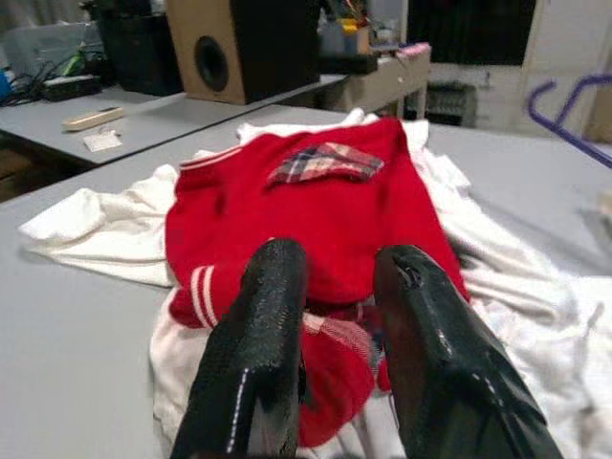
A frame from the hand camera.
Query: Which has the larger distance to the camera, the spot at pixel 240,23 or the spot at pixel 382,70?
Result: spot at pixel 382,70
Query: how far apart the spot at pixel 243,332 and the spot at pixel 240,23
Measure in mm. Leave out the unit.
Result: 820
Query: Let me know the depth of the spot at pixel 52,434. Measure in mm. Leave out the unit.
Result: 224
